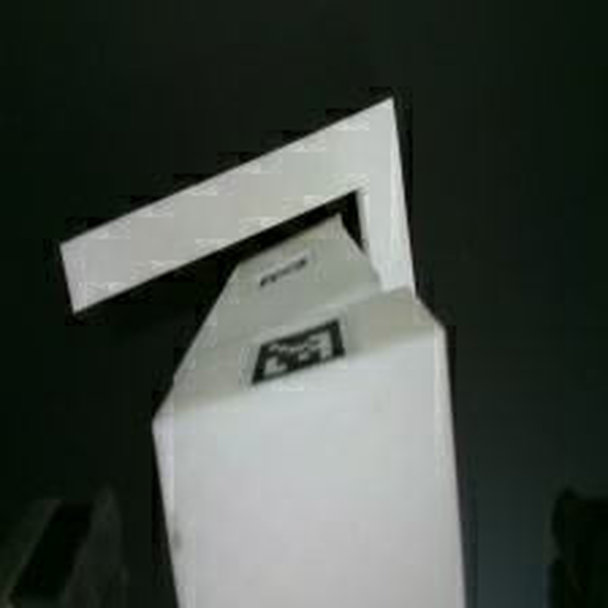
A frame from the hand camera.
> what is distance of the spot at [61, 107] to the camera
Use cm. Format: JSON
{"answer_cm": 23.5}
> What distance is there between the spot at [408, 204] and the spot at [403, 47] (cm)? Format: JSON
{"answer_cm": 4.8}
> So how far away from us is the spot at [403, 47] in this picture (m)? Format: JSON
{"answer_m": 0.235}
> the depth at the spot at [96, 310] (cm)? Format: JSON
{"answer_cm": 24.6}
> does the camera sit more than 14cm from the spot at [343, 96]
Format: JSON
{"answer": true}
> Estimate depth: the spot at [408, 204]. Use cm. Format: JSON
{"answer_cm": 24.4}
